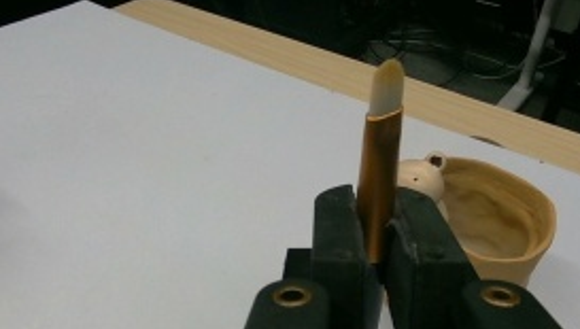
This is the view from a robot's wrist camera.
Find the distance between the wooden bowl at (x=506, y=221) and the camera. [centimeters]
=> It's about 24.2cm away.
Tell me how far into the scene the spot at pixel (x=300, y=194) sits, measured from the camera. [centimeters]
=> The spot at pixel (x=300, y=194) sits about 34.1cm away.
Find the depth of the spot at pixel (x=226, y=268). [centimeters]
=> I'd estimate 29.2cm.
